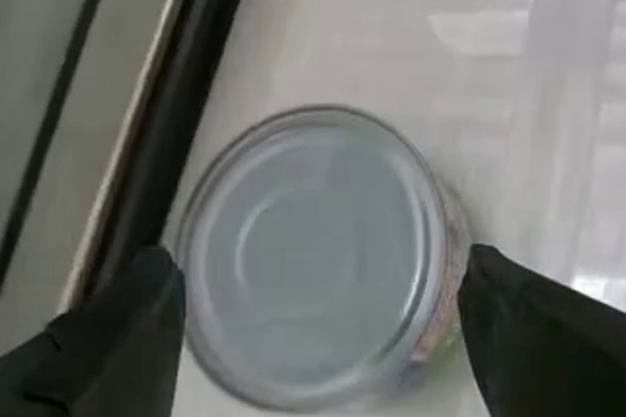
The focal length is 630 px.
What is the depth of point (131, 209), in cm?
23.7
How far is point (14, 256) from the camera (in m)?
1.517
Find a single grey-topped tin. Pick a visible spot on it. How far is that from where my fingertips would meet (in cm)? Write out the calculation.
Where the fingertips would meet: at (320, 282), depth ≈ 11.0 cm
Single grey-topped tin: at (314, 254), depth ≈ 17.2 cm
Ahead = object depth − fingertip depth = 17.2 − 11.0 = 6.2 cm
Right of the fingertips ≈ 0.4 cm
Down from the fingertips ≈ 0.3 cm
Distance = √(ahead² + right² + down²) = √(6.2² + 0.4² + 0.3²) = 6.2 cm
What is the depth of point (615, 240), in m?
0.164
